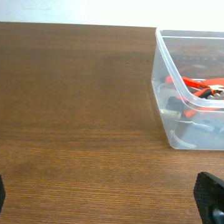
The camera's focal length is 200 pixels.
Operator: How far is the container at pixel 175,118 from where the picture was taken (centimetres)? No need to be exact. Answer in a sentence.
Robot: The distance from the camera to the container at pixel 175,118 is 26 centimetres.
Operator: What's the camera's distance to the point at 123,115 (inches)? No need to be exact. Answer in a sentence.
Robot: The estimated depth of the point at 123,115 from the camera is 13 inches.
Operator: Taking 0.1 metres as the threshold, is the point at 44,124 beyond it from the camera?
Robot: Yep
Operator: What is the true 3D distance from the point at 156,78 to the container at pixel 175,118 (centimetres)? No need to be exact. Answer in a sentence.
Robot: Measured in 3D, the distance from the point at 156,78 to the container at pixel 175,118 is 13 centimetres.
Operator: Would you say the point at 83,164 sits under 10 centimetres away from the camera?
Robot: Nope
